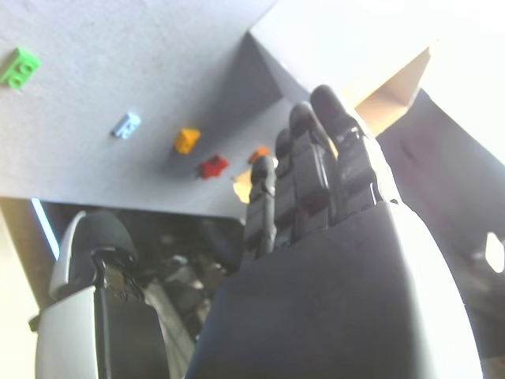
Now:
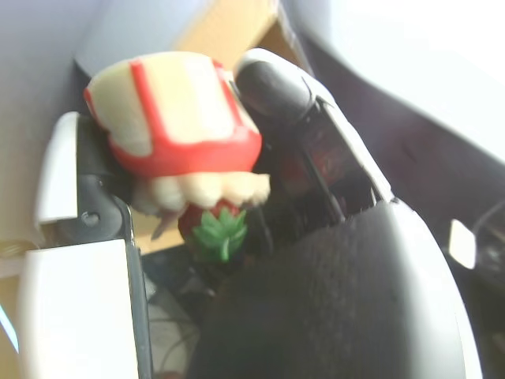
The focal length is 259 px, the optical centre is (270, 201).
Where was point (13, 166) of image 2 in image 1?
[166, 105]
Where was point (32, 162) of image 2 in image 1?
[178, 106]
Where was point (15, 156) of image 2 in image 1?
[172, 97]
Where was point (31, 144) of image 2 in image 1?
[187, 91]
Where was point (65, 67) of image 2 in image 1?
[239, 37]
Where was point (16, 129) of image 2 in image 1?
[187, 75]
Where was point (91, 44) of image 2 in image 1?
[269, 25]
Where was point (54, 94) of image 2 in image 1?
[222, 55]
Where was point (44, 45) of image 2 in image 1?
[238, 15]
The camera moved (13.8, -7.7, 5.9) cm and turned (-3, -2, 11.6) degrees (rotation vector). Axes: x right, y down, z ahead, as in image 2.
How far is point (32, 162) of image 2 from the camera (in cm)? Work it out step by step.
In image 1: (178, 106)
Lens distortion: small
Without the rotation = (178, 106) rotated by (3, 2, -11.6) degrees = (168, 112)
Parallax in x = 168 - 32 = 136 px
Pixels from centre = 168 - 270 = -102 px
Depth = (focal length · move right - pixels from centre · move ahead) / parallax = (259 · 13.8 - (-102) · 5.9) / 136 = (3574.2 - (-601.8)) / 136 = 4176 / 136 = 30.7 cm
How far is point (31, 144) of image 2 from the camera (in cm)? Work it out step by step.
In image 1: (187, 91)
Lens distortion: small
Without the rotation = (187, 91) rotated by (3, 2, -11.6) degrees = (173, 95)
Parallax in x = 173 - 31 = 142 px
Pixels from centre = 173 - 270 = -97 px
Depth = (focal length · move right - pixels from centre · move ahead) / parallax = (259 · 13.8 - (-97) · 5.9) / 142 = (3574.2 - (-572.3)) / 142 = 4146.5 / 142 = 29.2 cm
